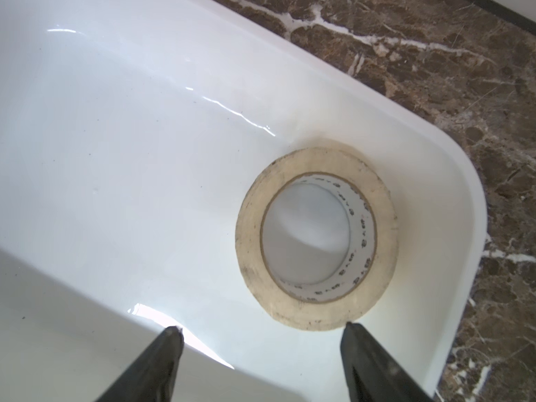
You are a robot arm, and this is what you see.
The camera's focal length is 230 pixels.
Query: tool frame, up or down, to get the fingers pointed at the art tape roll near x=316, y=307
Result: down
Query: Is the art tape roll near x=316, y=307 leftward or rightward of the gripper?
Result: right
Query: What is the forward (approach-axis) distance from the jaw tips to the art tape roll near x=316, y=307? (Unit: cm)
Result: 4.5
